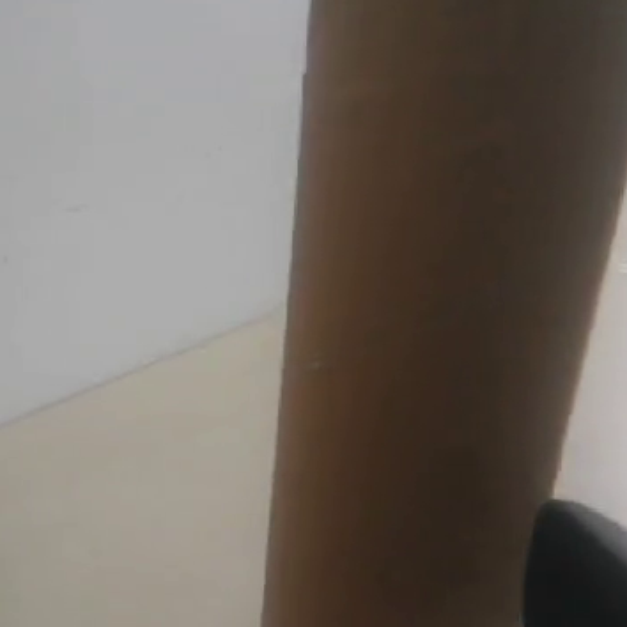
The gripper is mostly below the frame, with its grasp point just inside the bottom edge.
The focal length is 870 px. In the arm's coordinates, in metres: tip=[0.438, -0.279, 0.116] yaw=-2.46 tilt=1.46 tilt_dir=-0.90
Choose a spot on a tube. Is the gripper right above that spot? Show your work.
Tube: pixel (454, 415)
Where the gripper would land: below the picture
Offset right in the picture ≈ 0.028 m
Offset up in the picture ≈ 0.019 m
Picture right, in the arm's axes = (cos(yaw), sin(yaw)) = (cos(-2.46), sin(-2.46)) = (-0.777, -0.630)
Picture up, in the arm's axes = (-sin(yaw), cos(yaw)) = (0.630, -0.777)
Move = offset right · picture right + offset up · picture up = 0.028 · (-0.777, -0.630) + 0.019 · (0.630, -0.777) = (-0.010, -0.032) m
Goal = tip + move = (0.438, -0.279) + (-0.010, -0.032) = (0.428, -0.311) m
Distance to move = √((-0.010)² + (-0.032)²) = 0.034 m
Lined up (within 0.02 m)? 0.034 ≥ 0.02, so no
